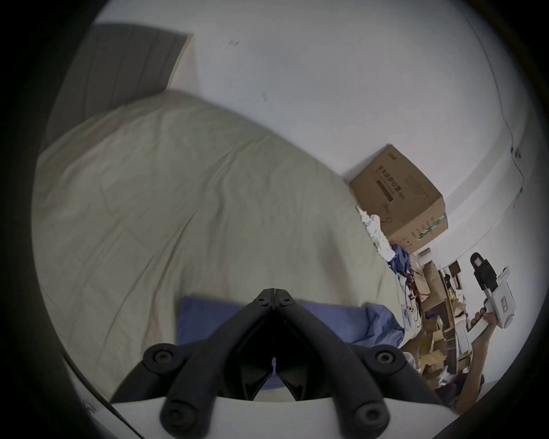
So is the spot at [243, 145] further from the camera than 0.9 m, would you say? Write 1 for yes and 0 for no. 0
